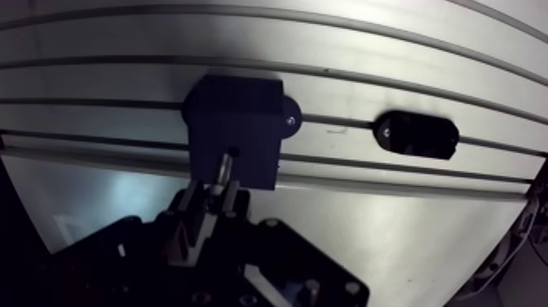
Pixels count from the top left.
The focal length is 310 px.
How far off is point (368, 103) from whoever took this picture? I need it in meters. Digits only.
0.296
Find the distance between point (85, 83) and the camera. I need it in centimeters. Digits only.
28.5
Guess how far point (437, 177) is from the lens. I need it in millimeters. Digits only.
352
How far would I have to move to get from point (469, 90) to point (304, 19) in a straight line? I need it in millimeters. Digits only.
190
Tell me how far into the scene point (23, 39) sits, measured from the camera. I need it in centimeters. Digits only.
24.8
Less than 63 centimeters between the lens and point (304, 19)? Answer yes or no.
yes
